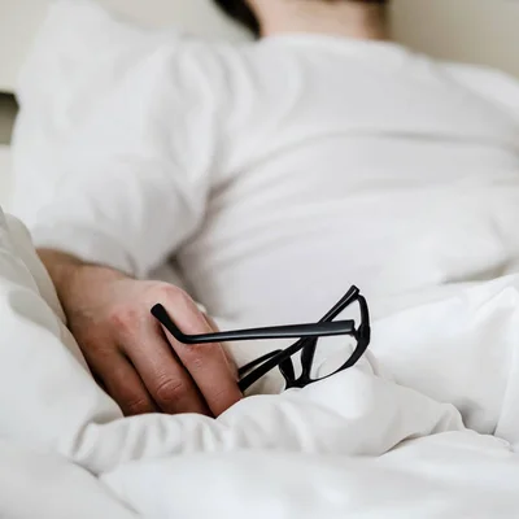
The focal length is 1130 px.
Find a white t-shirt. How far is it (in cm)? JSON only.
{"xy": [313, 175], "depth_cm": 127.7}
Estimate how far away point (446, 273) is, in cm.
102.9
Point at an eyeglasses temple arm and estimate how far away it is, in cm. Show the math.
Pixel: (258, 331)
Opposite edges: (160, 323), (354, 331)
Apparent size = √((354 - 160)² + (331 - 323)²) = 194 px
Actual size ≈ 13.0 cm
Depth = focal length × actual size / apparent size = 1130 × 13.0 / 194 = 75.7 cm
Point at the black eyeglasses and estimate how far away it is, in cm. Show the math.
Pixel: (302, 344)
Opposite edges: (175, 339), (367, 339)
Apparent size = 367 - 175 = 192 px
Actual size ≈ 13.3 cm
Depth = focal length × actual size / apparent size = 1130 × 13.3 / 192 = 78.3 cm
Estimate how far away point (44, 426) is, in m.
0.665
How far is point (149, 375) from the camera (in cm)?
83.2
